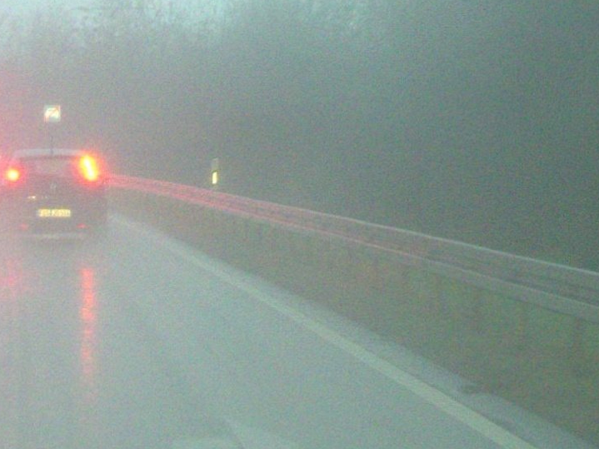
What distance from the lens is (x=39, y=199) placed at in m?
41.6

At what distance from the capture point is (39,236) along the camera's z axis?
4159 cm

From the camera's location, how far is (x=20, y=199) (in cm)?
4146

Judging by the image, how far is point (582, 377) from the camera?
747 inches

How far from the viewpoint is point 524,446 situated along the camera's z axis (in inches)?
575

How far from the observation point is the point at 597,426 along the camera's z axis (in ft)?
52.3

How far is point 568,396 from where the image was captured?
17236 millimetres

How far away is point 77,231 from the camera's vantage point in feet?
137

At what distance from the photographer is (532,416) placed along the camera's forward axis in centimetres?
1637
